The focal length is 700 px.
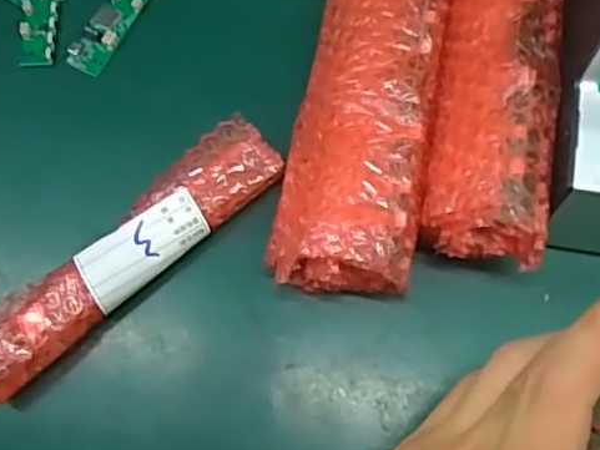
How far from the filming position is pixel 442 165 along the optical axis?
337mm

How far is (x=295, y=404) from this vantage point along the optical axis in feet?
1.214

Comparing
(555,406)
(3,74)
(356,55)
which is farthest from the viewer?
(3,74)

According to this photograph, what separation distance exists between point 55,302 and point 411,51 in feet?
0.736

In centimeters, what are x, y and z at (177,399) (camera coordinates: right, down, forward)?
(-6.5, 9.4, 37.6)

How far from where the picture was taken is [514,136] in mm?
322

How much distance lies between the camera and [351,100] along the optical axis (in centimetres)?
35.4

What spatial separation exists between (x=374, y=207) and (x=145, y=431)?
0.172 meters

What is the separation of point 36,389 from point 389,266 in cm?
19.8

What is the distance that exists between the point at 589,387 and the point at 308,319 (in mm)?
202

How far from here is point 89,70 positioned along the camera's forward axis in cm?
42.8

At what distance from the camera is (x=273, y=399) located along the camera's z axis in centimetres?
37.2

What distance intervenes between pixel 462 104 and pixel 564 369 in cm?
18.1

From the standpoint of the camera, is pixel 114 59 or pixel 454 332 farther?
pixel 114 59

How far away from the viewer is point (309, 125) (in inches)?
14.62

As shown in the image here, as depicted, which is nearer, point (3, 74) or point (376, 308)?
point (376, 308)

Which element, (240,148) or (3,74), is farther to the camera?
(3,74)

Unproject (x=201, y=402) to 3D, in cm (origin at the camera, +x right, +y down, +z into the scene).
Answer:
(-5.2, 9.4, 37.3)

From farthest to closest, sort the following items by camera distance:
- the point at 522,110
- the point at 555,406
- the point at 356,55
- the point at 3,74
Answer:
the point at 3,74, the point at 356,55, the point at 522,110, the point at 555,406

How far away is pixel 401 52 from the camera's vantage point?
359mm

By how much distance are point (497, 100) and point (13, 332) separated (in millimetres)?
267

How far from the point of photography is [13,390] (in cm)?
35.8

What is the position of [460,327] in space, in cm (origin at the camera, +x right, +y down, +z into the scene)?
(8.6, 5.5, 37.5)
